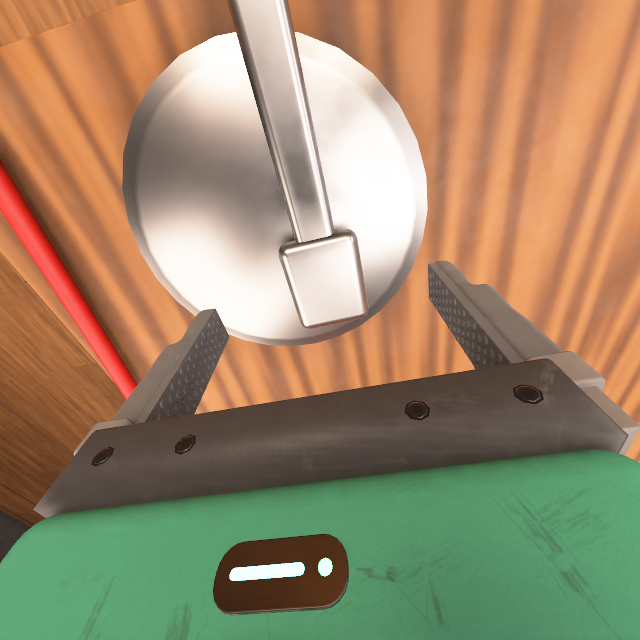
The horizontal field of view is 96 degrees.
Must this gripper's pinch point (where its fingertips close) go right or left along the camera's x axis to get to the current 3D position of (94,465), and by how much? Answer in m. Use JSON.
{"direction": "left", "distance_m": 0.051}

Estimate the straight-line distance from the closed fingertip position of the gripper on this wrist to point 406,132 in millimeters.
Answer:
160

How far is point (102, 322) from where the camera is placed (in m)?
0.37

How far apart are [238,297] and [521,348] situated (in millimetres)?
249

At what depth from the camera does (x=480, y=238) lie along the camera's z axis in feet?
1.05

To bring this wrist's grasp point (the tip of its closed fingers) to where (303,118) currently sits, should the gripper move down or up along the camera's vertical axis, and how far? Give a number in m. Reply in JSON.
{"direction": "up", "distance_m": 0.128}

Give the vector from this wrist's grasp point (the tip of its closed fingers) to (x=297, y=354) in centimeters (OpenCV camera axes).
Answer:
(-3.2, 5.8, 25.4)

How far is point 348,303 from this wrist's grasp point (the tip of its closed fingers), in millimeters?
120

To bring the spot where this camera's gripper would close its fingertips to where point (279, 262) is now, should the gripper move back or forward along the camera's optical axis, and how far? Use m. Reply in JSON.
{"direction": "forward", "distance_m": 0.115}

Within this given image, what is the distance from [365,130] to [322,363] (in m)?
0.29

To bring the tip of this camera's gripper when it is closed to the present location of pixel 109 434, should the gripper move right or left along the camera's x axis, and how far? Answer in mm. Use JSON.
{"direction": "left", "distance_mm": 53}

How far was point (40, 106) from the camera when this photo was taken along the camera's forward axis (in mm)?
249

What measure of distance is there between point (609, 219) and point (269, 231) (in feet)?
1.19

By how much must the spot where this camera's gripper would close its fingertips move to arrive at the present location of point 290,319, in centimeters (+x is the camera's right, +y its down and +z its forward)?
(-3.1, 0.8, 15.0)

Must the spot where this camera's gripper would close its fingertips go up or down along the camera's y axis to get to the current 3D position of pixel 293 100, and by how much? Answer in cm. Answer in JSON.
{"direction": "up", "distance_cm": 13.5}

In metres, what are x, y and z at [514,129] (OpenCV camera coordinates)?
(0.178, -0.174, 0.264)

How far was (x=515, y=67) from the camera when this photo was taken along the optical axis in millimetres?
240

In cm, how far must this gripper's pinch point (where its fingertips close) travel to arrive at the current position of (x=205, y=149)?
16.1

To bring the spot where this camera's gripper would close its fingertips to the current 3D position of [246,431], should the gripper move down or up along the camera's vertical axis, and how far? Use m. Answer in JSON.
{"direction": "down", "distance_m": 0.033}

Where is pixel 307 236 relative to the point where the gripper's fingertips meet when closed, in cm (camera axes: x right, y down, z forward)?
(-1.1, -6.0, 8.7)
